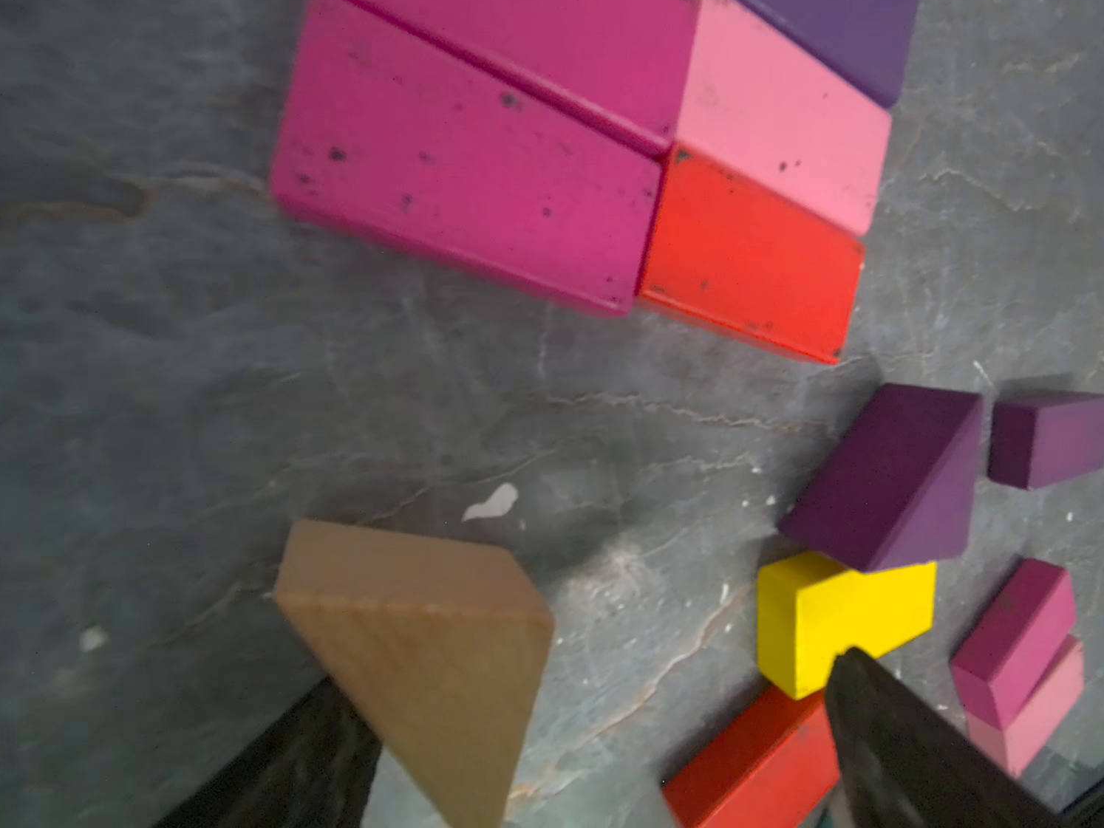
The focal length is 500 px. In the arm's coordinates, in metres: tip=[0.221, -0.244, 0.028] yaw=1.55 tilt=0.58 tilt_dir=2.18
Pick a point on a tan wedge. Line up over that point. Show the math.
Tan wedge: at (428, 647)
Where the gripper would land: (559, 613)
Offset right in the image ≈ -0.032 m
Offset up in the image ≈ 0.019 m, ignoring height (the point only appears below the landing spot because of the viewpoint)
Image right, in the arm's axes = (cos(yaw), sin(yaw)) = (cos(1.55), sin(1.55)) = (0.021, 1.000)
Image up, in the arm's axes = (-sin(yaw), cos(yaw)) = (-1.000, 0.021)
Move = offset right × image right + offset up × image up = -0.032 × (0.021, 1.000) + 0.019 × (-1.000, 0.021) = (-0.020, -0.032) m
New position = tip + move = (0.221, -0.244) + (-0.020, -0.032) = (0.201, -0.276) m
Distance to move = √((-0.020)² + (-0.032)²) = 0.038 m
Lined up before moving (within 0.02 m)? 0.038 ≥ 0.02, so no
